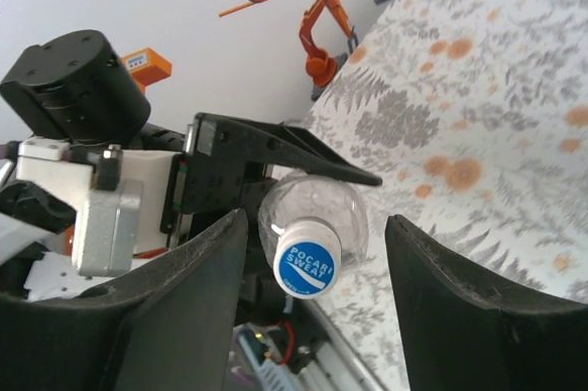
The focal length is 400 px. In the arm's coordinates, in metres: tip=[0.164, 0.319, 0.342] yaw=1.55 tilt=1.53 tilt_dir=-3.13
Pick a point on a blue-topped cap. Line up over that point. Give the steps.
Blue-topped cap: pixel (306, 258)
Where the gripper would land: (547, 364)
Error right in the picture: about -0.022 m
Error up in the picture: about -0.001 m
Picture right, in the arm's axes = (cos(yaw), sin(yaw)) = (cos(1.55), sin(1.55)) = (0.021, 1.000)
Picture up, in the arm's axes = (-sin(yaw), cos(yaw)) = (-1.000, 0.021)
Move = error right * picture right + error up * picture up = -0.022 * (0.021, 1.000) + (-0.001) * (-1.000, 0.021) = (0.001, -0.022) m
New position = tip + move = (0.164, 0.319) + (0.001, -0.022) = (0.165, 0.297) m
Distance to move = sqrt(0.001^2 + (-0.022)^2) = 0.022 m
Already lined up (within 0.02 m)? 0.022 >= 0.02, so no
